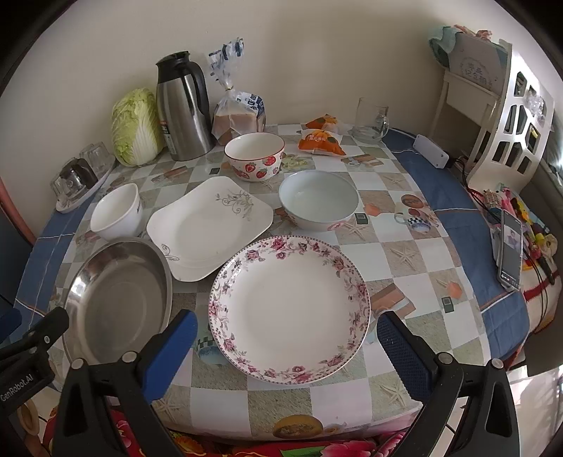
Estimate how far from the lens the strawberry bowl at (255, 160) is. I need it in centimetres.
about 33.5 centimetres

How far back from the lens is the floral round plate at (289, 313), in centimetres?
about 24.4 centimetres

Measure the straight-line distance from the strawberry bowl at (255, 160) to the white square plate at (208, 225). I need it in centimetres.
about 13.2 centimetres

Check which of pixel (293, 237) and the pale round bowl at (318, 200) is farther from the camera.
the pale round bowl at (318, 200)

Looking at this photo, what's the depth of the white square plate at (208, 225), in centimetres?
about 32.6 centimetres

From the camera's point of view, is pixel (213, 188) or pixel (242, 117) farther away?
pixel (242, 117)

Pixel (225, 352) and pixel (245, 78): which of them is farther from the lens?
pixel (245, 78)

